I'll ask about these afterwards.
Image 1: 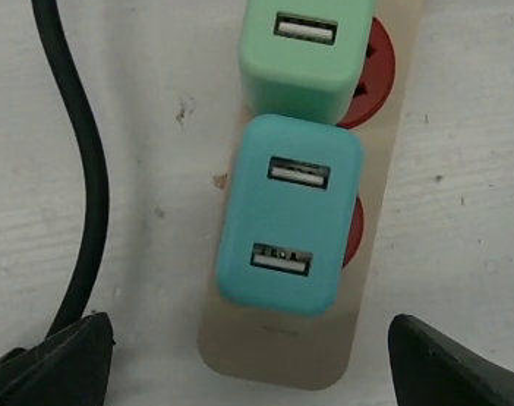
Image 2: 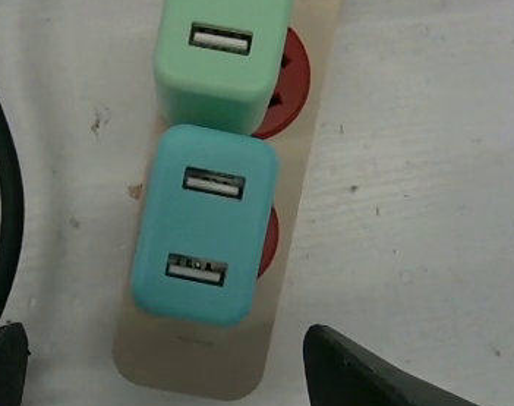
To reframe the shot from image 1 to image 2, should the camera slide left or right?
Right.
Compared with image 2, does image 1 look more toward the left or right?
Left.
